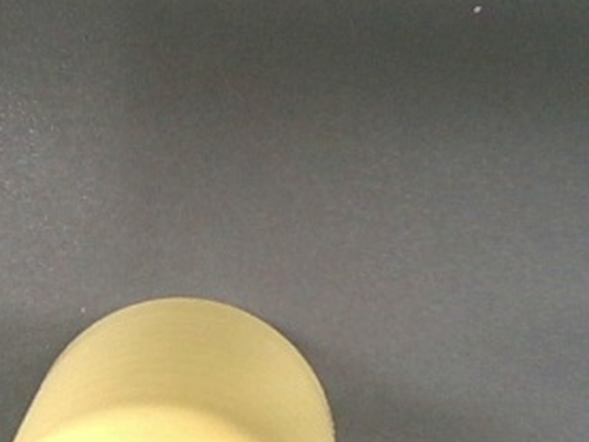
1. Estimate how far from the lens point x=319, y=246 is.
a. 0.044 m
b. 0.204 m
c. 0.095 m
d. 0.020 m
b.
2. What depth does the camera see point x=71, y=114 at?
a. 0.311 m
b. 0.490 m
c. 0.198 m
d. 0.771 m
c.
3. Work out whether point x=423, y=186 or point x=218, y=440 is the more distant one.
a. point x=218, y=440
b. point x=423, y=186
b.
